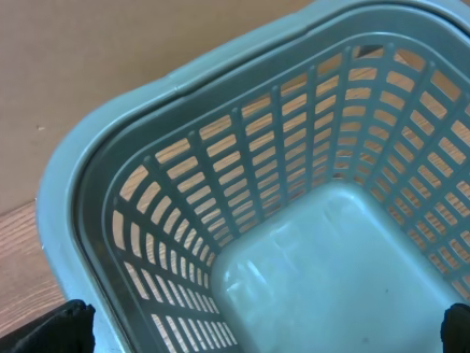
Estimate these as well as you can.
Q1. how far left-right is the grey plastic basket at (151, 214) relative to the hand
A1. 0.090 m left

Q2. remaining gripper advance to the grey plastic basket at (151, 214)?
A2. About 0.146 m

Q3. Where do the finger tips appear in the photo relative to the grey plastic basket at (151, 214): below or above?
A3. Below

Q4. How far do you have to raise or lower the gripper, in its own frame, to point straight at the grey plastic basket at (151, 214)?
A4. 0.046 m down

